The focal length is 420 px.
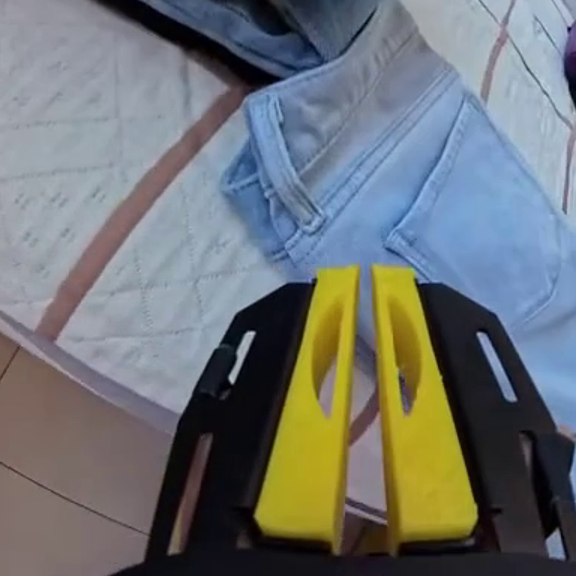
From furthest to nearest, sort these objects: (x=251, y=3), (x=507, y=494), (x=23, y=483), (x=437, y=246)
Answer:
(x=23, y=483)
(x=437, y=246)
(x=251, y=3)
(x=507, y=494)

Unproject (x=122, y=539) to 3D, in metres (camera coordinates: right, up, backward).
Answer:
(-0.316, -0.453, -0.670)

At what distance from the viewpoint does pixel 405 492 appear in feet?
0.212

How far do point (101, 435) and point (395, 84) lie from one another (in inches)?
27.72

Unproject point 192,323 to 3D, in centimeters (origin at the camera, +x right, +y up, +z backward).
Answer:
(-5.0, -1.8, -21.6)

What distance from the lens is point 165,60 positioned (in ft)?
0.700

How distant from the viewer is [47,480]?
0.626 meters

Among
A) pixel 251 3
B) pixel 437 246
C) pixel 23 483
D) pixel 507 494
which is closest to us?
pixel 507 494

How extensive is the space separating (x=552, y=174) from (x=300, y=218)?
371 millimetres

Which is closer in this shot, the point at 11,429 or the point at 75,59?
the point at 75,59

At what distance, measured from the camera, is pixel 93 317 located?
20.4 centimetres

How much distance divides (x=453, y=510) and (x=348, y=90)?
0.212 meters

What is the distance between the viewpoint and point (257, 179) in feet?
0.716

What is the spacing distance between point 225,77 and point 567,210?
0.422m

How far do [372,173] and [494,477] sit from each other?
20.7cm

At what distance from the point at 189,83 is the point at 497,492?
9.28 inches

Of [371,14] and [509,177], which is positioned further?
[509,177]

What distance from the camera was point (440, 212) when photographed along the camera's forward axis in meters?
0.260

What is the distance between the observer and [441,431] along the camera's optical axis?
0.073 m

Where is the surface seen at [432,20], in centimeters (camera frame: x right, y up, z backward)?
(13.3, 26.2, -34.3)

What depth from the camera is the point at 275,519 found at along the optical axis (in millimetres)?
64

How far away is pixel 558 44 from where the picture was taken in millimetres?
541

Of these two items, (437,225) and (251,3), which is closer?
(251,3)
